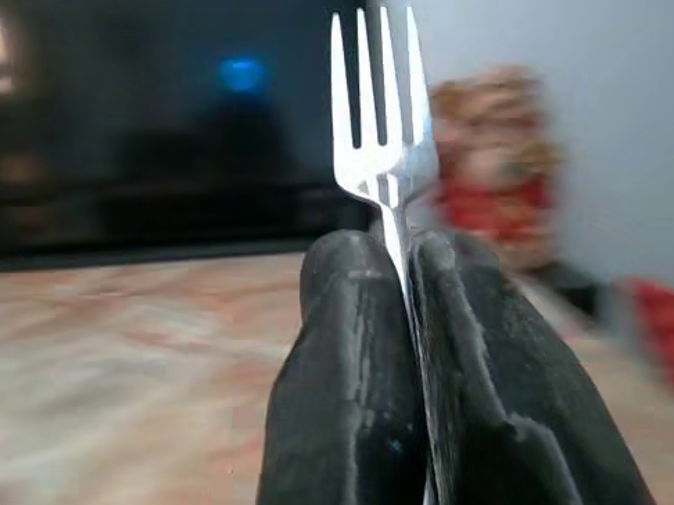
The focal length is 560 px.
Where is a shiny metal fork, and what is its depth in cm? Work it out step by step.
Position in the image: (384, 175)
Edges: (335, 158), (435, 153)
Span in pixels = √((435 − 335)² + (158 − 153)²) = 100 px
Actual span ≈ 2.1 cm
Depth = focal length × actual span ÷ span in pixels = 560 × 2.1 ÷ 100 = 11.8 cm
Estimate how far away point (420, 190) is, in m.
0.12
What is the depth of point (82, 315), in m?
0.75
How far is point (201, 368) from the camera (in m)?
0.54
